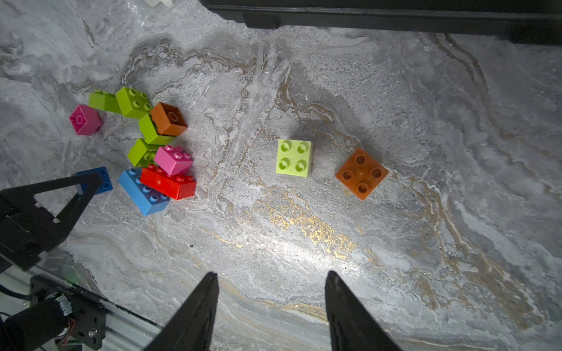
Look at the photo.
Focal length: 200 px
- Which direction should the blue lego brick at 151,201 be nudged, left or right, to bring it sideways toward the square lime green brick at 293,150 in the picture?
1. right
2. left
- 1
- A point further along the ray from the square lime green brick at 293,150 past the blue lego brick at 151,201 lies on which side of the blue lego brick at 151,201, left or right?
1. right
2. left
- 2
